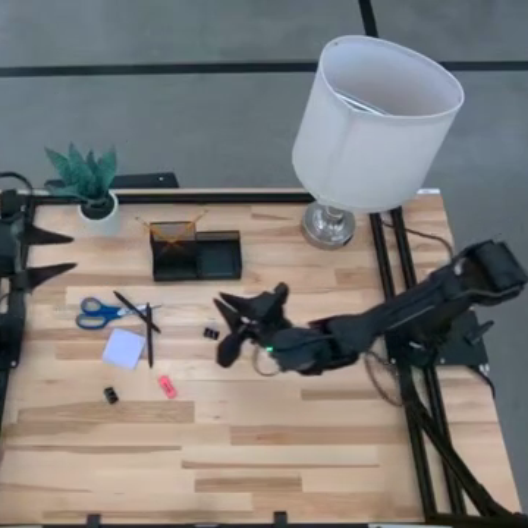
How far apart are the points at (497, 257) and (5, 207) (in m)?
0.701
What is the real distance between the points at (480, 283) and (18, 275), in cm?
66.6
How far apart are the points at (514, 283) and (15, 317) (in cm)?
69.1
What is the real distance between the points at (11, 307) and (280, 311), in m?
0.416
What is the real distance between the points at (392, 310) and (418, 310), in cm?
3.8
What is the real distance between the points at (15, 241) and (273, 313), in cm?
41.1
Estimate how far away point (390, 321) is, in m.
0.702
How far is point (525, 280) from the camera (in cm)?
66.1
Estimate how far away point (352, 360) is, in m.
0.739
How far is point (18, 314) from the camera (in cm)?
62.0
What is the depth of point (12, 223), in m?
0.676
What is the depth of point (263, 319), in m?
0.742
